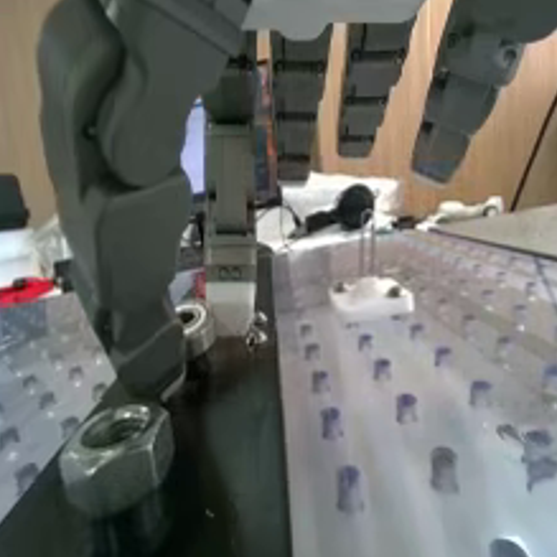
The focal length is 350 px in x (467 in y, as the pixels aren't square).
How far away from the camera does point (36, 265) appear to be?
1262mm

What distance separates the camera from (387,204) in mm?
1140

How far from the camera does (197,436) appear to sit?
99 mm

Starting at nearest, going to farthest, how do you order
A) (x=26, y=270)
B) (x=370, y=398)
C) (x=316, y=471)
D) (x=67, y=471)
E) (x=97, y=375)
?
(x=67, y=471) → (x=316, y=471) → (x=370, y=398) → (x=97, y=375) → (x=26, y=270)

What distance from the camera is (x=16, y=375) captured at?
0.196 meters

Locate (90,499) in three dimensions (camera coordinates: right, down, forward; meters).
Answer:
(-0.034, 0.030, 0.063)

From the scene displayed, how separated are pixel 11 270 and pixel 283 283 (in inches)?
48.73

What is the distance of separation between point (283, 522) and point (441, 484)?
3.9 centimetres

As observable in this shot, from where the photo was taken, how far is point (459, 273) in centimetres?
22.5

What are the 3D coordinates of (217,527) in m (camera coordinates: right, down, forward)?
(-0.012, 0.038, 0.070)

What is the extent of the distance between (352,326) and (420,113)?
2.704 meters

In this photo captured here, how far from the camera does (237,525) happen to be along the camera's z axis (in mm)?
70

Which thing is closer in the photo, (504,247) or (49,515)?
(49,515)

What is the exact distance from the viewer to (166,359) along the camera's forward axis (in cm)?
9.5

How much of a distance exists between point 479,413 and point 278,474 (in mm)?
62

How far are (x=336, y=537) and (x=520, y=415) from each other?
0.061m

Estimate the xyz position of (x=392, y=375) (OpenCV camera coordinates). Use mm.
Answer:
(42, 27, 127)

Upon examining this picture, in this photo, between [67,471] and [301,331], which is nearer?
[67,471]

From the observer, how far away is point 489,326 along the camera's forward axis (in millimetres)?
148

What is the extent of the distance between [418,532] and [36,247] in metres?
1.256

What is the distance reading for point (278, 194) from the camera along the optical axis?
39.78 inches

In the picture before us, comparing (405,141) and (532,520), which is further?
(405,141)

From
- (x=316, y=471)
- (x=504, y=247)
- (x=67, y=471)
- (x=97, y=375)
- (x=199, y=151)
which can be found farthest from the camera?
(x=199, y=151)
